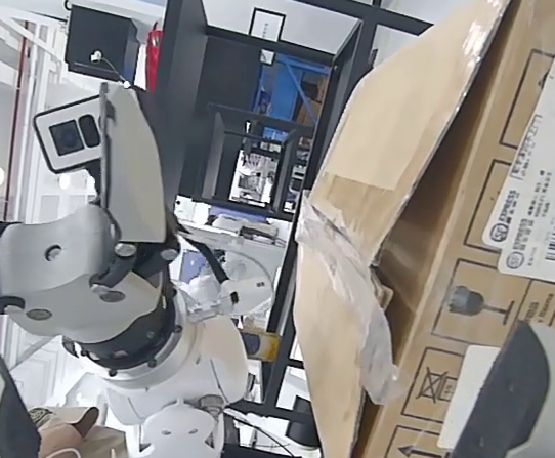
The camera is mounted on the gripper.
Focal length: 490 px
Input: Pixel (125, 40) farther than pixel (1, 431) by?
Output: 382.7 centimeters
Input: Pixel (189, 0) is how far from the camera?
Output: 95.5 centimeters
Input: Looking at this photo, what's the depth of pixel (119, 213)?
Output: 19.9 centimeters
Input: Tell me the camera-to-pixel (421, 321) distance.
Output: 20.2 centimeters
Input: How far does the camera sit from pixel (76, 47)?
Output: 393.2 centimeters
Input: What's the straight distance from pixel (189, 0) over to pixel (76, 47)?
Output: 341.3 centimeters
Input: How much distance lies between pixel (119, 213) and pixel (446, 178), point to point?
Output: 13.2 centimeters
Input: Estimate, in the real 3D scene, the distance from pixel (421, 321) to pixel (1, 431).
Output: 16.0 centimeters
